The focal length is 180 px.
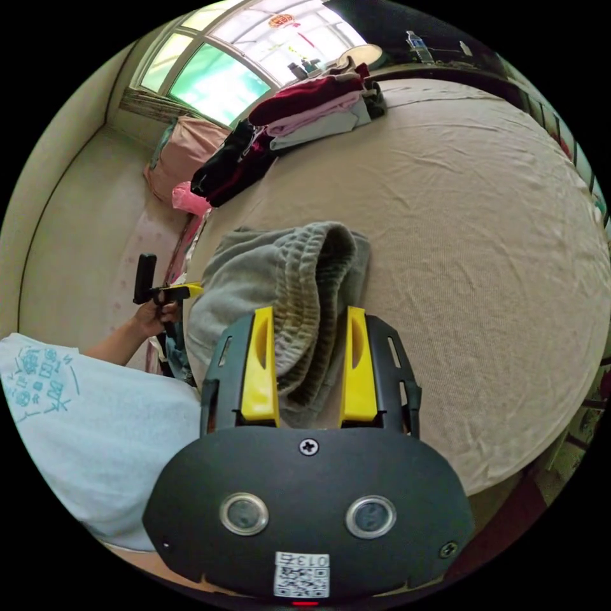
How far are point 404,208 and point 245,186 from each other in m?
0.66

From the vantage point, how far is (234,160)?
1.613ft

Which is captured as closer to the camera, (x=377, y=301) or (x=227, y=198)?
(x=377, y=301)

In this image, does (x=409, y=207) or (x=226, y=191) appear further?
(x=226, y=191)

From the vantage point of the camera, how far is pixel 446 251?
0.17m

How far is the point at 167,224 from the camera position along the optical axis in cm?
189.6

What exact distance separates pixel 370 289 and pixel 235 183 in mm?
730

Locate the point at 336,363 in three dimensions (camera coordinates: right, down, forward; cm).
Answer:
(3.4, 6.1, 19.9)

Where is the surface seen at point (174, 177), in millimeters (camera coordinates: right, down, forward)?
(-1607, -1602, 1421)

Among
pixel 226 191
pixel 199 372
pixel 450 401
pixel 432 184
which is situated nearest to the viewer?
pixel 450 401

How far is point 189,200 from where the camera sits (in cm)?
95.2

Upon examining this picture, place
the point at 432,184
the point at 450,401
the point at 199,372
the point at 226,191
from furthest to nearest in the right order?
1. the point at 226,191
2. the point at 199,372
3. the point at 432,184
4. the point at 450,401

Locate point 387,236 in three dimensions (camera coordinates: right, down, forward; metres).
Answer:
(0.112, -0.102, 0.219)

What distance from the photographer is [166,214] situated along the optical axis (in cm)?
185.0

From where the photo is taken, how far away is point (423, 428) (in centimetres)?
13.8

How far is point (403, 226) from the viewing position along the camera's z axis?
0.21 metres

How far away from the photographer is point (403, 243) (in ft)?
0.67

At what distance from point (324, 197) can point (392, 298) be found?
250 millimetres

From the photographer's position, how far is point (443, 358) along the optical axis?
148 mm

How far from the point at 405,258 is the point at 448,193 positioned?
13.3cm

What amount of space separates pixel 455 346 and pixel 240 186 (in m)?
0.84

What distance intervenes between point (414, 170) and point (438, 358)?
29.5 cm
